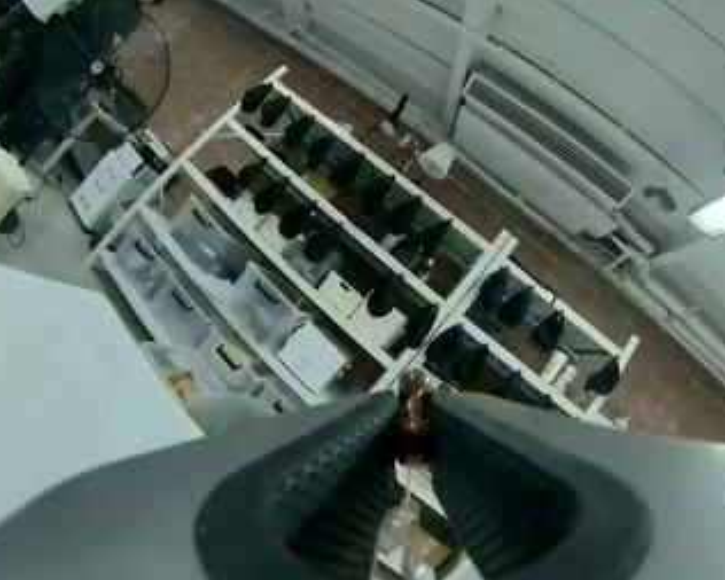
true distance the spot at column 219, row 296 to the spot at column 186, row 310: 0.26 meters
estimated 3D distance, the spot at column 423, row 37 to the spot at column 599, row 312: 2.76 meters
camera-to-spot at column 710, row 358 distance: 2.15 meters
